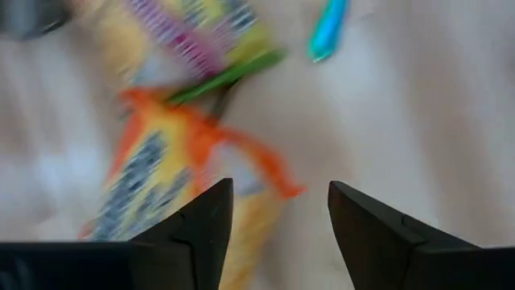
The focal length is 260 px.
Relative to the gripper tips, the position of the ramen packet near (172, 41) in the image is higher.
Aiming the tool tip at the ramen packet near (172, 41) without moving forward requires 2.4 inches to the left and 2.3 inches up.
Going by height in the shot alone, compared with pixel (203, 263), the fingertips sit higher.
